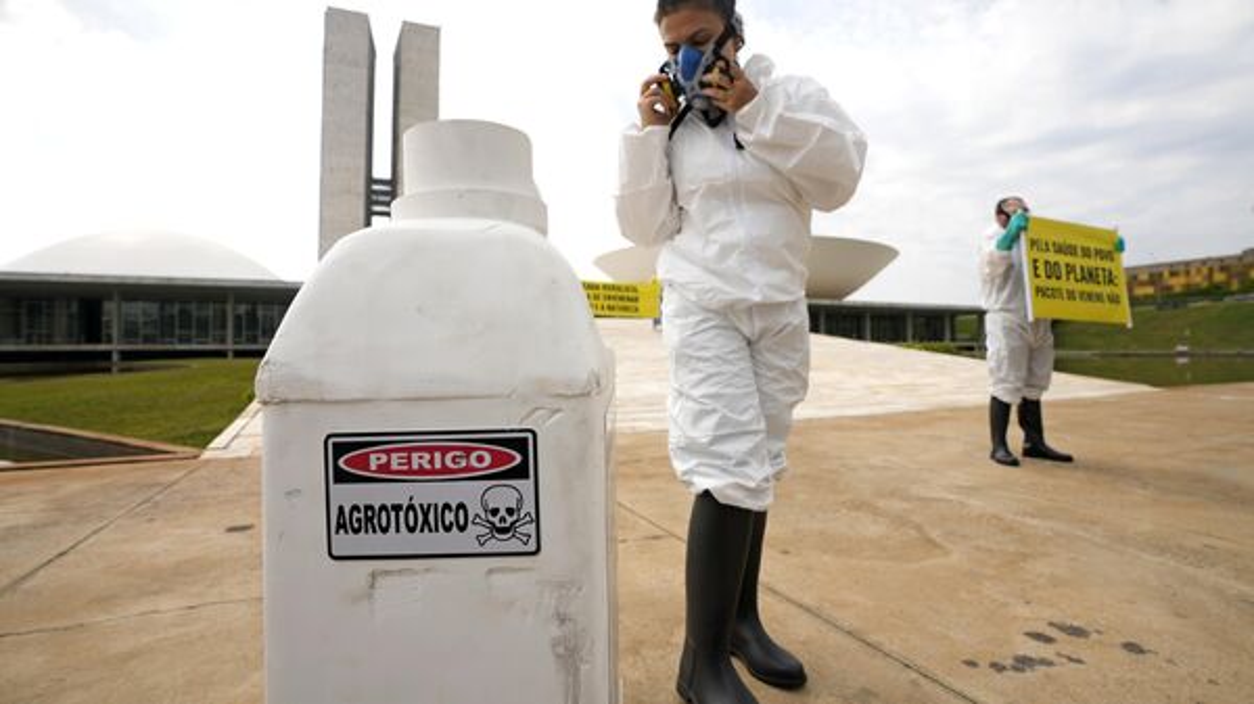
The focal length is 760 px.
<question>I need to know which is nearer the camera, the white protective suit located at (x=738, y=270) or the person in white hazmat suit located at (x=1014, y=339).</question>
<answer>Going with the white protective suit.</answer>
<question>Work out how far the black rubber boot located at (x=753, y=627) is from the camera's viewpoint. Roughly is fine.</question>
<answer>Its depth is about 1.9 meters.</answer>
<question>Which object is bigger overall: the person in white hazmat suit located at (x=1014, y=339) or the black rubber boot located at (x=753, y=627)?</question>
<answer>the person in white hazmat suit</answer>
<question>what is distance of the face mask located at (x=694, y=76) to the camera
Roughly is fine.</question>
<answer>Looks like 1.8 meters.</answer>
